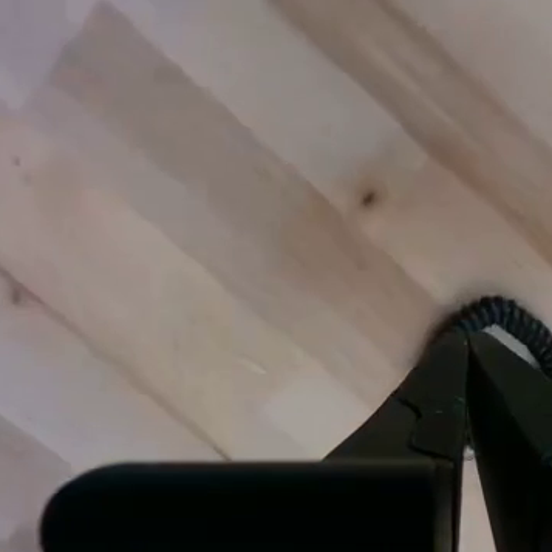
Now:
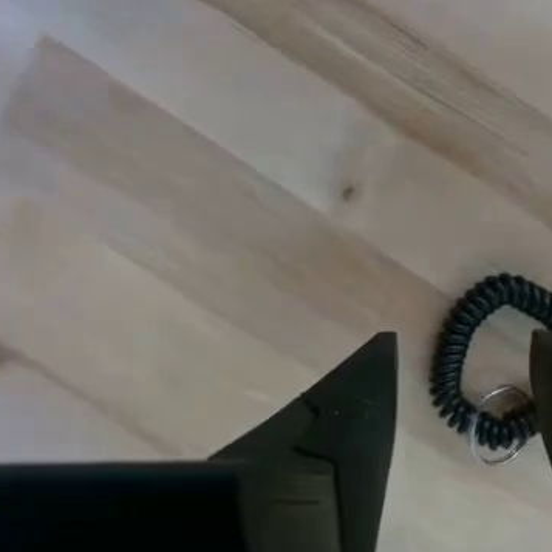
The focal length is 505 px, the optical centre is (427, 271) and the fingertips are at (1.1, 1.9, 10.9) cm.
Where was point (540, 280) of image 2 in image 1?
[530, 307]
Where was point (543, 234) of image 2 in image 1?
[540, 265]
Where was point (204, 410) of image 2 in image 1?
[207, 376]
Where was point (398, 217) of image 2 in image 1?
[411, 230]
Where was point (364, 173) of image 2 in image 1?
[387, 185]
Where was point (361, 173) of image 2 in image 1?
[384, 185]
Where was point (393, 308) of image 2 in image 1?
[393, 311]
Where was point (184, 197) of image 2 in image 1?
[212, 176]
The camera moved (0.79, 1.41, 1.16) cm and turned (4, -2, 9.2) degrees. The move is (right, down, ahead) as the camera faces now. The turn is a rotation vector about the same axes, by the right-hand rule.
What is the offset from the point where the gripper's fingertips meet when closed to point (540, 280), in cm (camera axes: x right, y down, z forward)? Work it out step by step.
In image 1: (530, 307)
Lens distortion: small
With the camera's turn undone = (530, 307) rotated by (-4, 2, -9.2) degrees = (557, 324)
Disparity in y = 324 − 280 = 44 px
Pixels from centre = 324 − 271 = 53 px
Depth = (focal length × move down − pixels from centre × move ahead) ÷ disparity = (505 × 1.41 − 53 × 1.16) ÷ 44 = (712.05 − 61.48) ÷ 44 = 650.57 ÷ 44 = 14.8 cm
Right of the camera = (x − centre x) × depth ÷ focal length = (540 − 427) × 14.8 ÷ 505 = 3.3 cm
Down from the camera = (y − centre y) × depth ÷ focal length = (280 − 271) × 14.8 ÷ 505 = 0.3 cm
Offset = (right, down, depth) − fingertips = (3.3, 0.3, 14.8) − (1.1, 1.9, 10.9) = (2.2, -1.6, 3.9) cm
If I closed now, would that point be between the fingertips? no
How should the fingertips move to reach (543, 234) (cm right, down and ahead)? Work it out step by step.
In image 1: (540, 265)
Lens distortion: small
With the camera's turn undone = (540, 265) rotated by (-4, 2, -9.2) degrees = (559, 281)
Disparity in y = 281 − 234 = 47 px
Pixels from centre = 281 − 271 = 10 px
Depth = (focal length × move down − pixels from centre × move ahead) ÷ disparity = (505 × 1.41 − 10 × 1.16) ÷ 47 = (712.05 − 11.6) ÷ 47 = 700.45 ÷ 47 = 14.9 cm
Right of the camera = (x − centre x) × depth ÷ focal length = (543 − 427) × 14.9 ÷ 505 = 3.4 cm
Down from the camera = (y − centre y) × depth ÷ focal length = (234 − 271) × 14.9 ÷ 505 = -1.1 cm
Offset = (right, down, depth) − fingertips = (3.4, -1.1, 14.9) − (1.1, 1.9, 10.9) = (2.3, -3.0, 4.0) cm
If I closed now, would that point be between the fingertips? no
